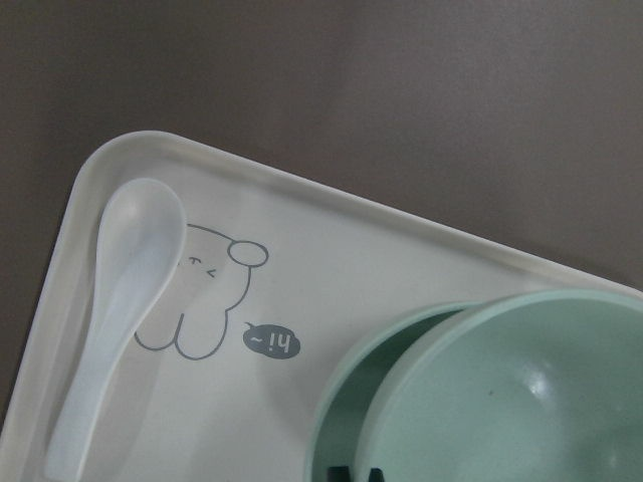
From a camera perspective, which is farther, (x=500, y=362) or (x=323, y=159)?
(x=323, y=159)

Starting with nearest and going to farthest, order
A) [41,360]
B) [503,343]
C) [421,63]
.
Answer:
[503,343]
[41,360]
[421,63]

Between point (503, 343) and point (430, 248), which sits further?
point (430, 248)

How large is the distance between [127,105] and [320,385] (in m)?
0.162

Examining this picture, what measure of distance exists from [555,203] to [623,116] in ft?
0.197

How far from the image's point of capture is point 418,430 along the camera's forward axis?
190mm

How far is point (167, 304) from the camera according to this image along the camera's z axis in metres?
0.221

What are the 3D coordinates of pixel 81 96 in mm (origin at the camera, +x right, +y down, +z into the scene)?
(-108, -66, 211)

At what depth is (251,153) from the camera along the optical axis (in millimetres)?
223

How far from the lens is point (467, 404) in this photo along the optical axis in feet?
0.638

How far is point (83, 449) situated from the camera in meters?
0.205

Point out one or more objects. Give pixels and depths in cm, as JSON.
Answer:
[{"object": "white spoon", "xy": [118, 301], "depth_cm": 20.7}]

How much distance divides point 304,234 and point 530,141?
127 mm

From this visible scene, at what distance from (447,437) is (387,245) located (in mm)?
91

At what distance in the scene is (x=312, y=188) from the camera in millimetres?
222

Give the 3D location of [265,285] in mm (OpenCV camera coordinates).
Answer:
(-27, 20, 227)

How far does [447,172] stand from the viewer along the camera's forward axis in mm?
237

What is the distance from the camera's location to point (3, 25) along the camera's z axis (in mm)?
204
